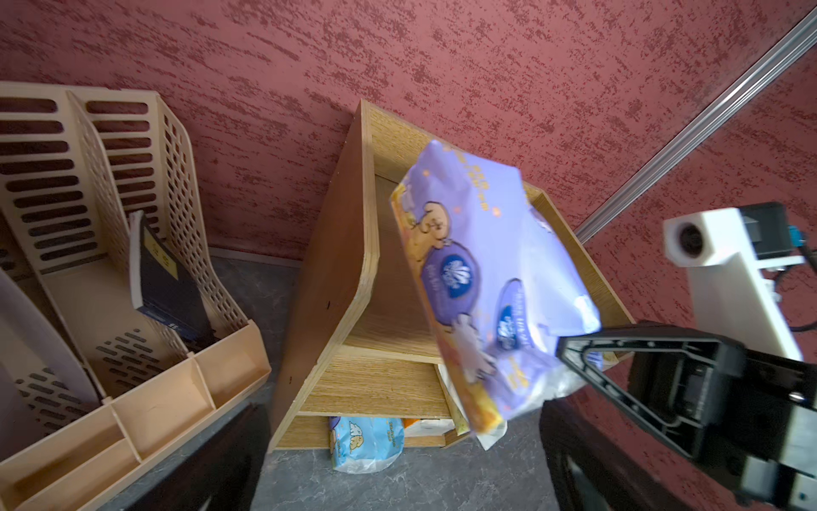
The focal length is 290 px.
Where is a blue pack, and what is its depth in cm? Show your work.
Position in the image: (364, 440)
Endpoints: (330, 445), (403, 445)
Size in pixels = 403 - 330 = 73 px
True size ~ 11.2 cm
Distance = focal length * true size / size in pixels = 290 * 11.2 / 73 = 44.5 cm
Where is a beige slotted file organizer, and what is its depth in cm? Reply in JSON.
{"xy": [95, 147], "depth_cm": 31.2}
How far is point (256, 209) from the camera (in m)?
0.560
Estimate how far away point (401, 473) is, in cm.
48.5
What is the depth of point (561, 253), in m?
0.174
